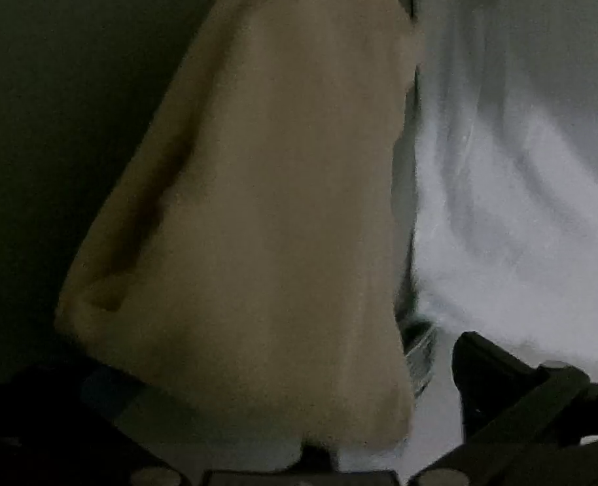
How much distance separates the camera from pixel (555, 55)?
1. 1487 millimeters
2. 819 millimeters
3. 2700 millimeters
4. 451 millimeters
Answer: 4.
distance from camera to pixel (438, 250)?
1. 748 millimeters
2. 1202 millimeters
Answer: 1.
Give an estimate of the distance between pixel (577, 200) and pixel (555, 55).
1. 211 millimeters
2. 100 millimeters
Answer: 1.
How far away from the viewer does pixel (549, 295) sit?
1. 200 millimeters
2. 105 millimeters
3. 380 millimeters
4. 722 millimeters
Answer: 4.
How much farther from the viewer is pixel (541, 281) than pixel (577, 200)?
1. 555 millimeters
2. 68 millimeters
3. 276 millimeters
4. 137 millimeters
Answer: 4.
